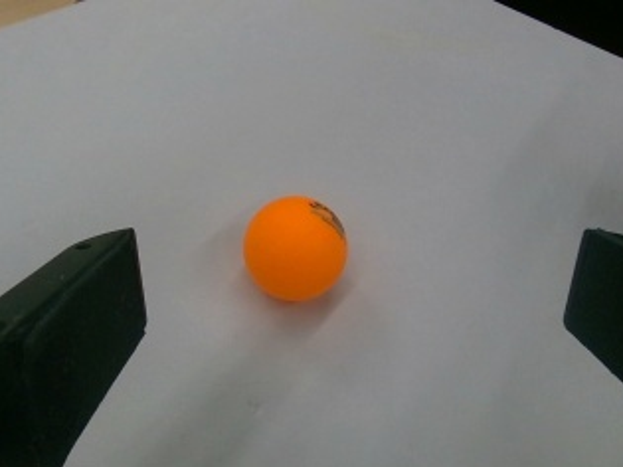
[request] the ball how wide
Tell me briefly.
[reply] I'd put it at 4 cm.
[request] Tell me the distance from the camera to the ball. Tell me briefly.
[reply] Roughly 15 cm.
